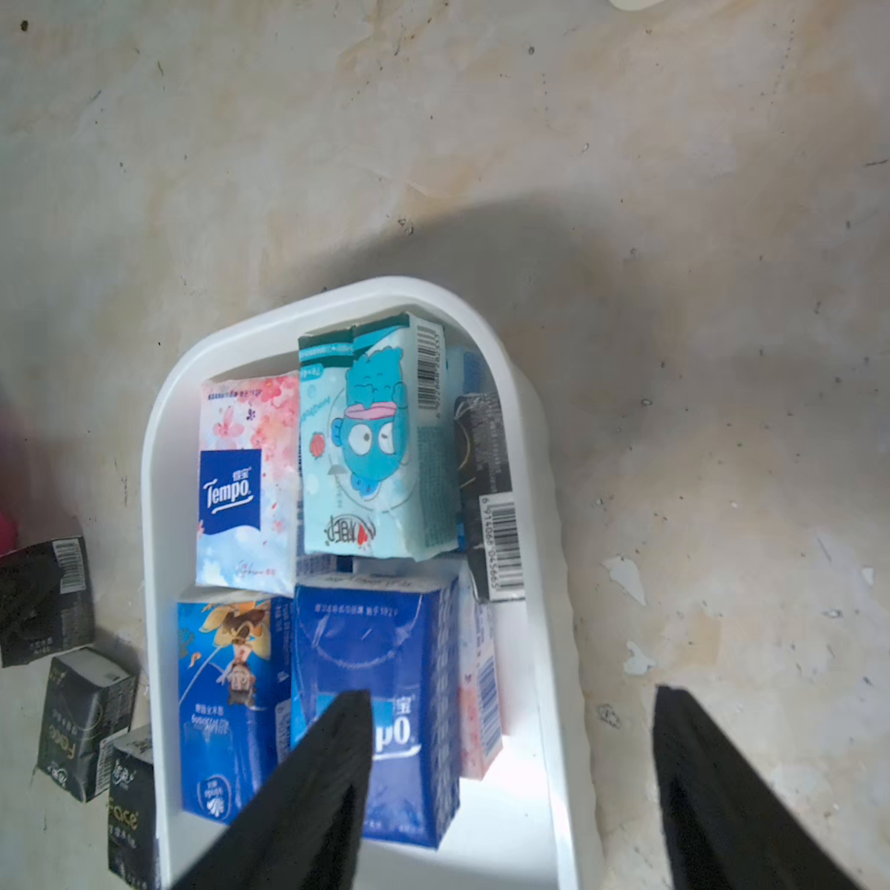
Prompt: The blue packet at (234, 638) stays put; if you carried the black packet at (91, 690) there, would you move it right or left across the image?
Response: Right

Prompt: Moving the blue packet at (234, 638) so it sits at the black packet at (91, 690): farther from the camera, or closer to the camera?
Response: Farther

